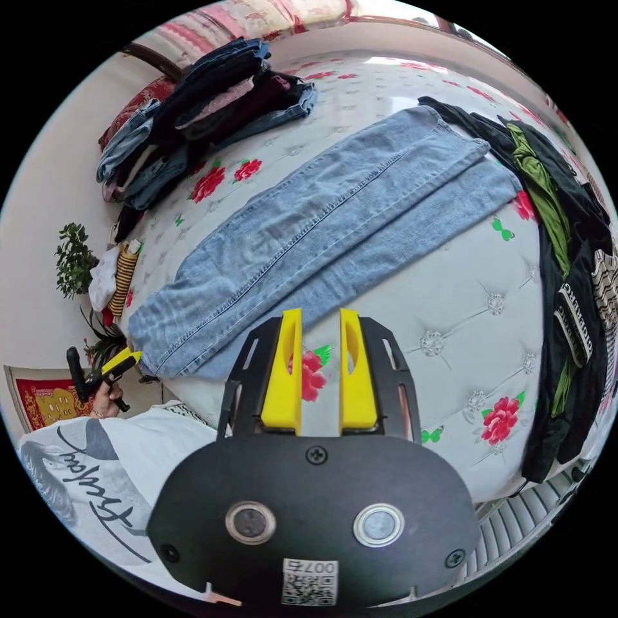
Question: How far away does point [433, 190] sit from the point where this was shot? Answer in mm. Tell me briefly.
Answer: Point [433, 190] is at a depth of 200 millimeters.

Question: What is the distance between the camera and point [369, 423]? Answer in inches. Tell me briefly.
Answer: From where the picture was taken, point [369, 423] is about 2.3 inches away.

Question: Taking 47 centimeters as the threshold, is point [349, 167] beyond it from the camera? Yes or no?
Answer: No

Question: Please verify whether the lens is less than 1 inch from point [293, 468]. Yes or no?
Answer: No

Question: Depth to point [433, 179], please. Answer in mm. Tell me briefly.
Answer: From the lens, point [433, 179] is about 199 millimeters away.

